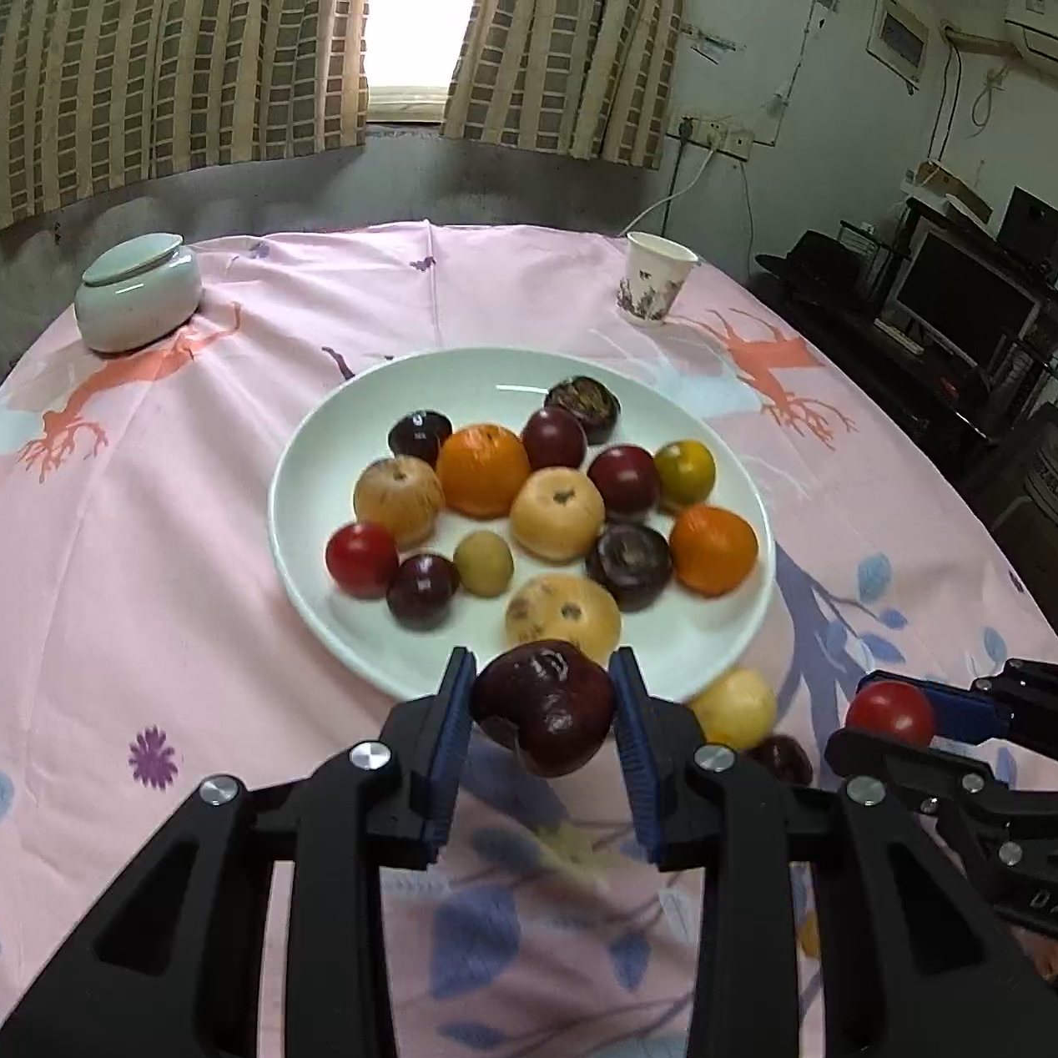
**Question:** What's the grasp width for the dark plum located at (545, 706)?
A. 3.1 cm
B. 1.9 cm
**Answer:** A

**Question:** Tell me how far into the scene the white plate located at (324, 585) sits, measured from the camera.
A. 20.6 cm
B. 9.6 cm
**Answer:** A

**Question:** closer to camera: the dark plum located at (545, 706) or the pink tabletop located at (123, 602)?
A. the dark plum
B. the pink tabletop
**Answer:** A

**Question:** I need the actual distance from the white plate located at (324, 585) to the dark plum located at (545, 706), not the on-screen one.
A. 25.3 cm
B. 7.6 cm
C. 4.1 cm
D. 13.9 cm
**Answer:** D

